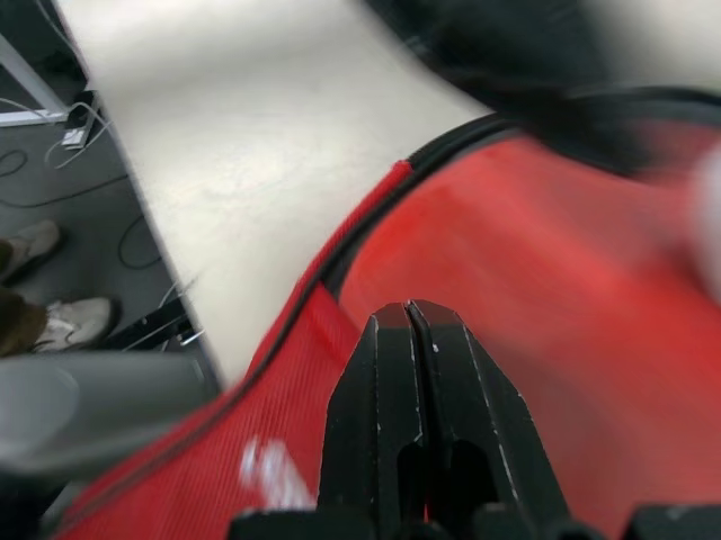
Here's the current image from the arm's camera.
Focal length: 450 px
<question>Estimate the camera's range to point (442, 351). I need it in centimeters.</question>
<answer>about 7.5 centimeters</answer>
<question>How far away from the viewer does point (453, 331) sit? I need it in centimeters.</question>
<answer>about 8.0 centimeters</answer>
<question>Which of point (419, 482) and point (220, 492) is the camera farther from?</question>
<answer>point (220, 492)</answer>
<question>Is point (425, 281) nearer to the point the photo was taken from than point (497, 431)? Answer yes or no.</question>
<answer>no</answer>
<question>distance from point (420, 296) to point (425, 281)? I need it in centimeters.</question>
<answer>about 0.5 centimeters</answer>
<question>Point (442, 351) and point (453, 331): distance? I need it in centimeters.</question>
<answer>about 0.7 centimeters</answer>
